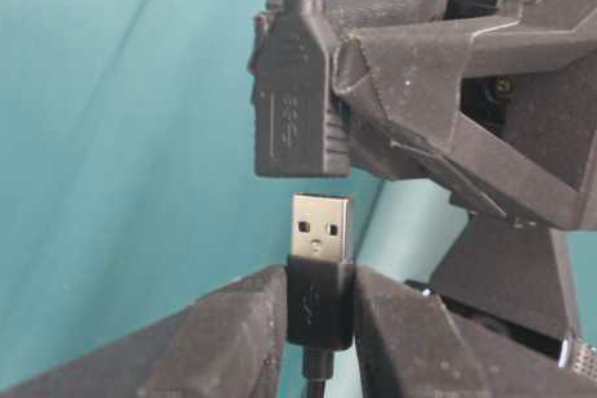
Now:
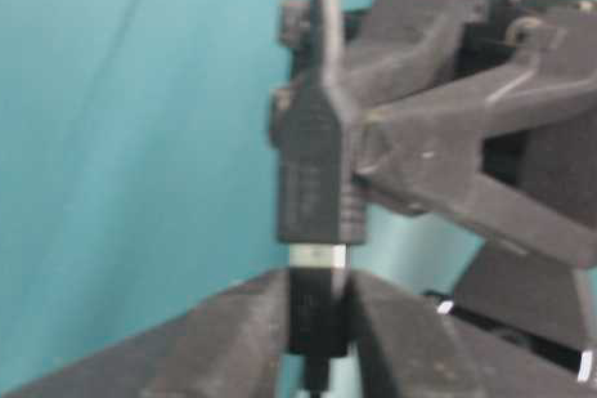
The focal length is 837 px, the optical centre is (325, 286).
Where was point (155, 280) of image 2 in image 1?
[153, 270]
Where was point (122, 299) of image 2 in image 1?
[121, 288]
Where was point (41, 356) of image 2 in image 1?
[39, 341]
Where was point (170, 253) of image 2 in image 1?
[169, 243]
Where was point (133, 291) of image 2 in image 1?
[131, 281]
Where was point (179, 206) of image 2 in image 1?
[179, 197]
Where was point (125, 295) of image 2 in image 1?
[123, 284]
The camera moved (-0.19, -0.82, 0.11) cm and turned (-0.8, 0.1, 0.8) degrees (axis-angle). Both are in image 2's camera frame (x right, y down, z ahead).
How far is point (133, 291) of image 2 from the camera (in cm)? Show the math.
Same point in image 1: (131, 281)
Lens distortion: small
Corrected for the turn = (131, 281) rotated by (0.8, -0.1, -0.8) degrees = (129, 272)
Disparity in y = 272 - 291 = -19 px
Pixels from centre = 272 - 286 = -14 px
Depth = (focal length * move down - pixels from centre * move ahead) / disparity = (837 * (-0.82) - (-14) * 0.11) / (-19) = (-686.34 - (-1.54)) / (-19) = -684.8 / (-19) = 36.0 cm
